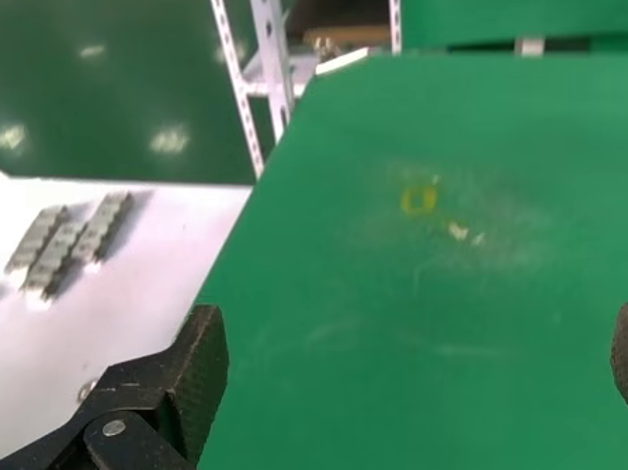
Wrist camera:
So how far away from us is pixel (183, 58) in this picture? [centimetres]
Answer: 270.8
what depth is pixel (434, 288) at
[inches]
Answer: 18.4
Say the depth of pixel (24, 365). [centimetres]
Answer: 55.7
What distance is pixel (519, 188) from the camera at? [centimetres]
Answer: 54.6
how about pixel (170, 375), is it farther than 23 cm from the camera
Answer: No
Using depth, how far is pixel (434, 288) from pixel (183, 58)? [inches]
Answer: 96.8
